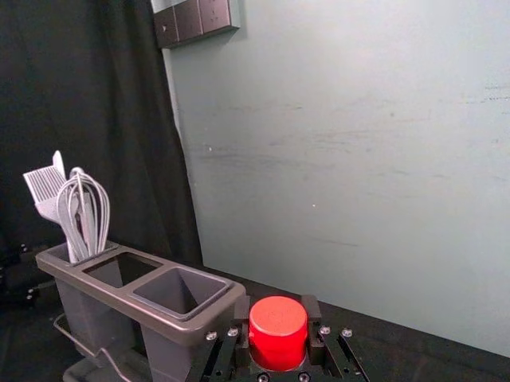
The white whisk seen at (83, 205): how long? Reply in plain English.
End to end, the white whisk seen at (83, 205) spans about 0.078 m.
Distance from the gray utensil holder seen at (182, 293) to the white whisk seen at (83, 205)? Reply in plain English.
The vector from the white whisk seen at (83, 205) to the gray utensil holder seen at (182, 293) has a length of 0.141 m.
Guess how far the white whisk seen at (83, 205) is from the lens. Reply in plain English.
Relative to the camera, the white whisk seen at (83, 205) sits at a depth of 0.315 m.
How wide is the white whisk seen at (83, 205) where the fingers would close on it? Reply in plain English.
The span of the white whisk seen at (83, 205) from edge to edge is 0.049 m.
